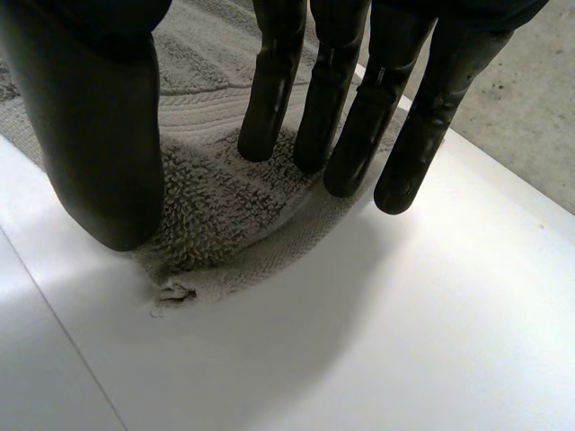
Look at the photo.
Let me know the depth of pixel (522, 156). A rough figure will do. 48 centimeters
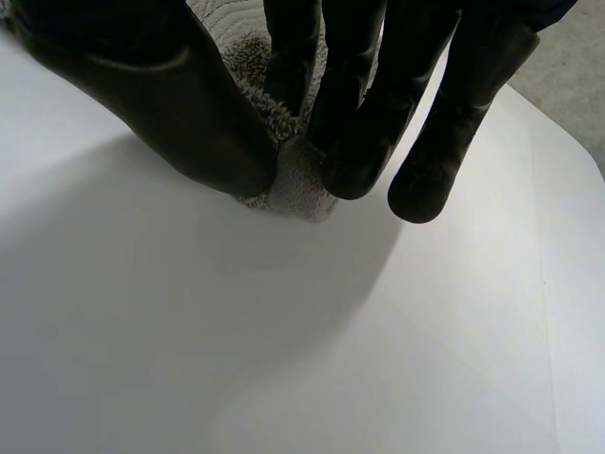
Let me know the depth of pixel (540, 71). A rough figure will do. 52 centimeters
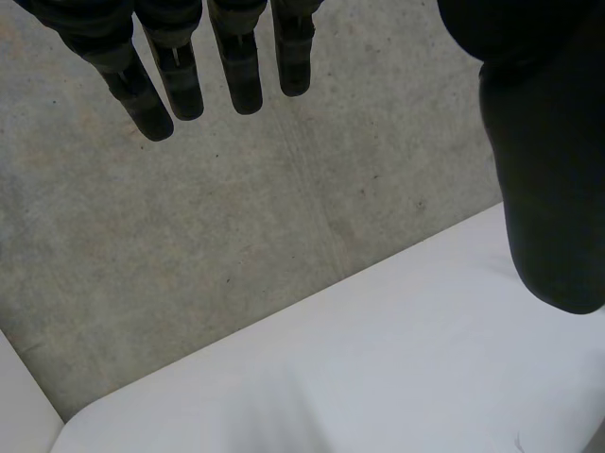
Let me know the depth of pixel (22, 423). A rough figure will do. 55 centimeters
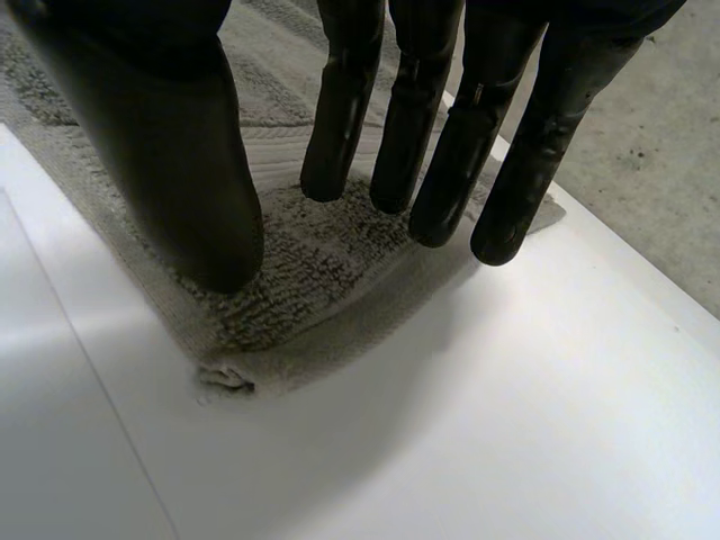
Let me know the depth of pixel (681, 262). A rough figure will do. 47 centimeters
